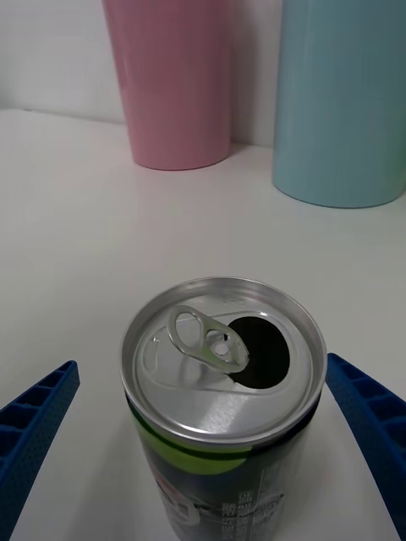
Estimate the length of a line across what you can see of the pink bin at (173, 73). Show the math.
Actual span ≈ 14.1 cm
Edges: (119, 84), (229, 84)
Apparent span = 229 − 119 = 110 px
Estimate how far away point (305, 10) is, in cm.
27.1
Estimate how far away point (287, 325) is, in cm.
9.1
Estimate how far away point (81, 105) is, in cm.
68.4
